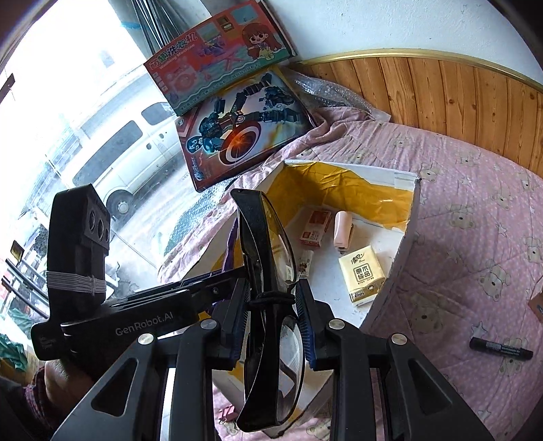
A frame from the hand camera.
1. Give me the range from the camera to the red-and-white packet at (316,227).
Approximately 35.7 centimetres.
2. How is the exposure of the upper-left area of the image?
The upper-left area is overexposed by bright light, so it appears washed out.
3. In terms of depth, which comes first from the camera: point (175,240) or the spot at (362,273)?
The spot at (362,273).
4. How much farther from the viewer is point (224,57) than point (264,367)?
Approximately 47.5 centimetres.
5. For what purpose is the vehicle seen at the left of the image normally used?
Transporting people or goods
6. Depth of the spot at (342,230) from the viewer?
Approximately 30.8 centimetres.
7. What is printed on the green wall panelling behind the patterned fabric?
The panelling is brown wood, not green.
